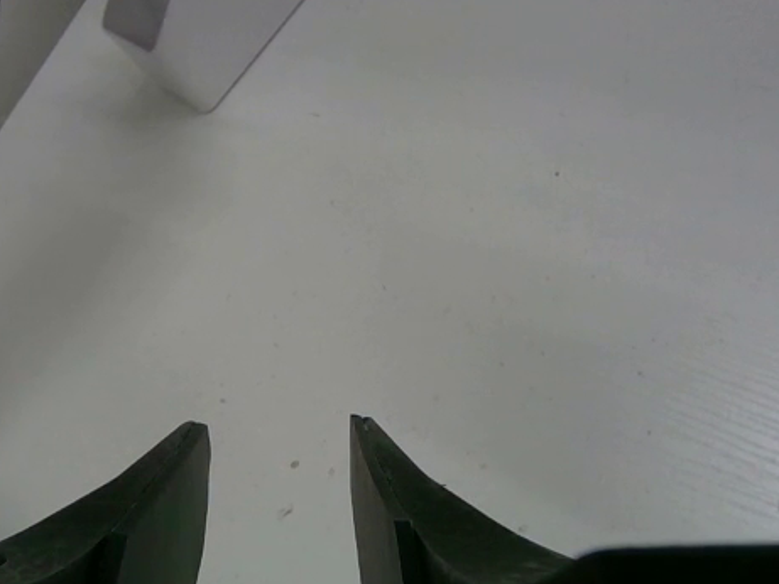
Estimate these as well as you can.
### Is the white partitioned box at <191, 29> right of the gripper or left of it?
left

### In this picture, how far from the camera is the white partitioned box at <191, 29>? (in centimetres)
48.2

